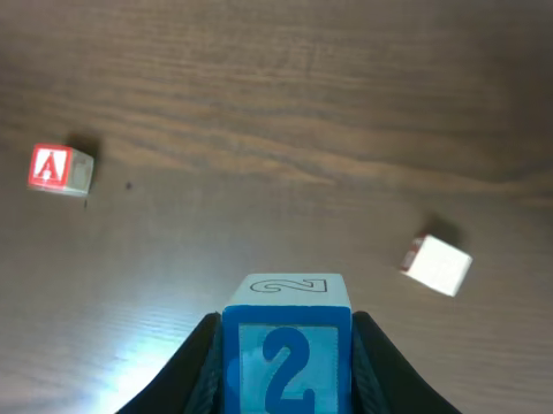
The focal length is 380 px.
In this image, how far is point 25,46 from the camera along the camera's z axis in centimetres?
31.9

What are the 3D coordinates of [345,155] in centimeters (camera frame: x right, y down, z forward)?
(5.3, -4.0, 28.9)

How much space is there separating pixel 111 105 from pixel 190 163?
8.5 centimetres

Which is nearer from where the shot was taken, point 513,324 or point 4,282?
point 513,324

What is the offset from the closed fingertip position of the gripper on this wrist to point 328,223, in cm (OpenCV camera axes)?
(3.9, -2.2, 18.9)

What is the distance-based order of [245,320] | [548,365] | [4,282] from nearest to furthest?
[245,320], [548,365], [4,282]

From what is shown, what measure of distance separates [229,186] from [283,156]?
4.8 cm

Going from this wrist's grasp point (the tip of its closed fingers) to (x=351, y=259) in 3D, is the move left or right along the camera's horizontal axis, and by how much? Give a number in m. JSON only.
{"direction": "right", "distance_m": 0.056}

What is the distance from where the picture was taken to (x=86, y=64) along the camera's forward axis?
313 millimetres

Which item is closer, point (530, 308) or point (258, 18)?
point (530, 308)

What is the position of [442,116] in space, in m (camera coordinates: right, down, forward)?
(0.129, -0.070, 0.287)

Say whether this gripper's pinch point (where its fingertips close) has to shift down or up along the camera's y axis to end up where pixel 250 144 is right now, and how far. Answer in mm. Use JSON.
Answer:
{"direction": "up", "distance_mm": 84}

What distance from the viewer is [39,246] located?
298mm

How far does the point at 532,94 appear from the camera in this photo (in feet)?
0.930

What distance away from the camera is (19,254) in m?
0.299

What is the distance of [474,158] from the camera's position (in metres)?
0.281

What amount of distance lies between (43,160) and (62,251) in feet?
0.239

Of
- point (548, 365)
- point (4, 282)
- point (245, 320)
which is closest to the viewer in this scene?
point (245, 320)

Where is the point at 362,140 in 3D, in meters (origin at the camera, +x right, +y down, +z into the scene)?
(0.067, -0.051, 0.289)

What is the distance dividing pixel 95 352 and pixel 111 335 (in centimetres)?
1.8

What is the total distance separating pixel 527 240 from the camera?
27.2 cm

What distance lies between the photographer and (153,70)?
1.011 ft

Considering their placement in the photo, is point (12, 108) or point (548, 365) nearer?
point (548, 365)

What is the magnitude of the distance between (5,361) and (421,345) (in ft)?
1.038

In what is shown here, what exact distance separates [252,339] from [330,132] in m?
0.231

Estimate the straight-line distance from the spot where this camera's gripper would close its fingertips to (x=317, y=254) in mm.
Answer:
189

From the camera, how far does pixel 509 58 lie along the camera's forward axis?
0.288 metres
